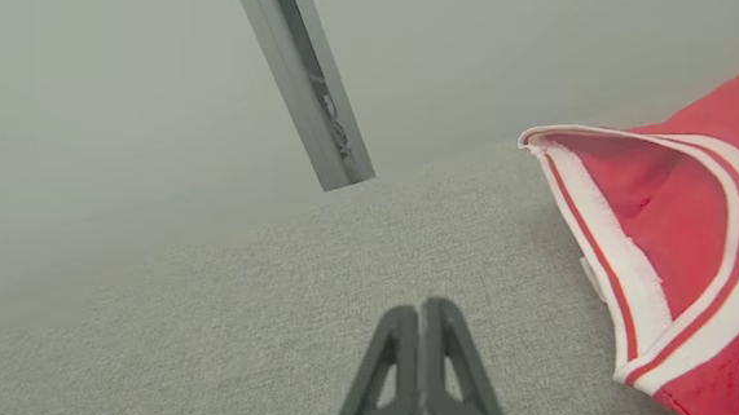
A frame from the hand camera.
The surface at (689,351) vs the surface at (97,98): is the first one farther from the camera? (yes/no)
No.

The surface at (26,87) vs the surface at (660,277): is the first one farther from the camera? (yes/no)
Yes.

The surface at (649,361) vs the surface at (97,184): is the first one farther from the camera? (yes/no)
No.

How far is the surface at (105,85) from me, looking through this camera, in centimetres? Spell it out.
Seventy-seven centimetres.

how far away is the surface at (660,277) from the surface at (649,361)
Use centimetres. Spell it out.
Five centimetres.

